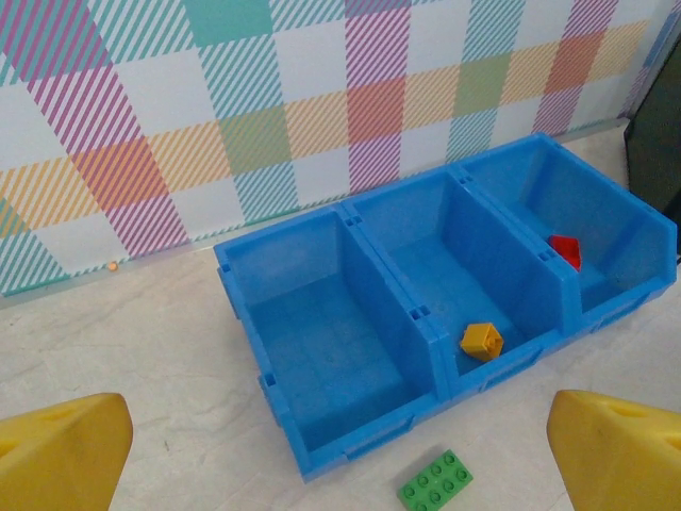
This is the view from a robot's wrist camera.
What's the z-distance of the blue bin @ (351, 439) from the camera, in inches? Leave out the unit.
14.5
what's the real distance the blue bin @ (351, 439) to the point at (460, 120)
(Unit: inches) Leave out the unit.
20.1
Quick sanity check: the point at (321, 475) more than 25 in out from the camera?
nope
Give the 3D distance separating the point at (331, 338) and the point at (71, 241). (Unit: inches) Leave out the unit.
14.6
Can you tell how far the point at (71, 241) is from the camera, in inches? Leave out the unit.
21.8
